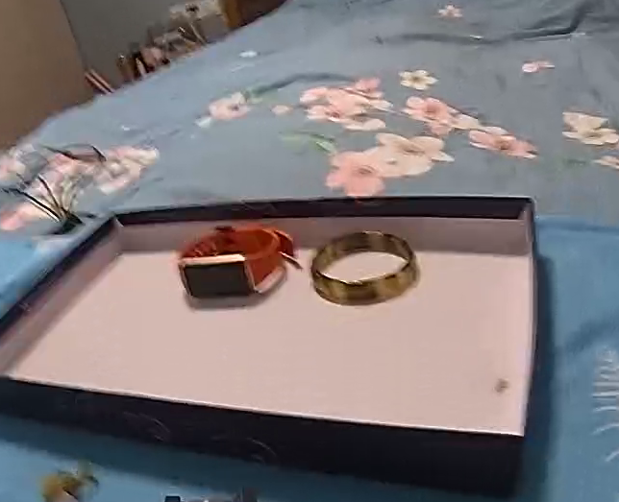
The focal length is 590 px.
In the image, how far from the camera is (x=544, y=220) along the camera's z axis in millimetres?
350

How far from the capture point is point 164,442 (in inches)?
9.62

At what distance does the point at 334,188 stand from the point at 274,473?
40.6 cm

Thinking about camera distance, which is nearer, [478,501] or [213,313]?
[478,501]

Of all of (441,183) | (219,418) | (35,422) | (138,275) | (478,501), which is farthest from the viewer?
(441,183)

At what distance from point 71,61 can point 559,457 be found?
309.8 cm

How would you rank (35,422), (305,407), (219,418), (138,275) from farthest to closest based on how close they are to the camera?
(138,275)
(35,422)
(305,407)
(219,418)

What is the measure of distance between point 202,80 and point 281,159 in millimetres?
745

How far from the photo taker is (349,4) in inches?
72.56

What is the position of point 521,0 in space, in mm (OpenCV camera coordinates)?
(647, -763, 1576)

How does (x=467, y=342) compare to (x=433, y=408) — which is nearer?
(x=433, y=408)

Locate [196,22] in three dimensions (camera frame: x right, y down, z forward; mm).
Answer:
(-471, -1071, 2554)

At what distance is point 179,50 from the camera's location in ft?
8.37

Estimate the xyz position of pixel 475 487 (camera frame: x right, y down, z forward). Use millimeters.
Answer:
(63, 82, 196)

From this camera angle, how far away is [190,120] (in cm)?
106.1

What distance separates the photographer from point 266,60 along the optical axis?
46.22 inches

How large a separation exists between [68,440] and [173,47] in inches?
101.09

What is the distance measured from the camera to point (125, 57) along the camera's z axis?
8.205 ft

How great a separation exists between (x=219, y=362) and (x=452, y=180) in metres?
0.37

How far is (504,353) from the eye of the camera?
0.26 m

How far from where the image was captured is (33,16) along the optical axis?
2.55 meters

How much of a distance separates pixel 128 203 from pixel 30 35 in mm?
2393

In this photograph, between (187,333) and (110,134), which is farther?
(110,134)
